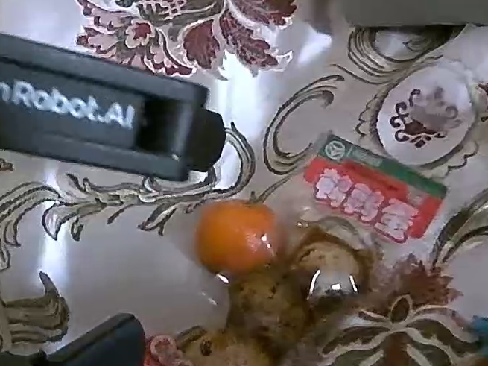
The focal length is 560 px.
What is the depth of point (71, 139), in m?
0.090
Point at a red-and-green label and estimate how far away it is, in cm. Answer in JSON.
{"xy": [378, 192], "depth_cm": 23.9}
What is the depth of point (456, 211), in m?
0.228
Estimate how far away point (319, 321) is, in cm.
20.5
